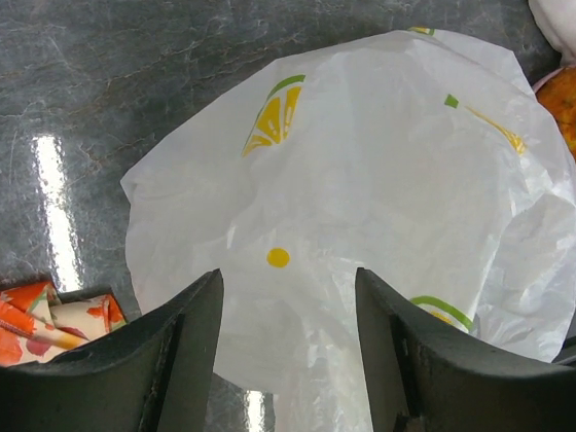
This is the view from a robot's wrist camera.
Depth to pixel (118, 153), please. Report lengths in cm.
28.5 cm
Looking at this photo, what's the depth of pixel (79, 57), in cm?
26.2 cm
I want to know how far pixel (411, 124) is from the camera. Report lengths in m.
0.211 m
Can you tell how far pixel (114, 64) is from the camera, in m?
0.272 m
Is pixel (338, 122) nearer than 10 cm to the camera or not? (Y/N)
N
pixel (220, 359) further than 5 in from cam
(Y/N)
Y
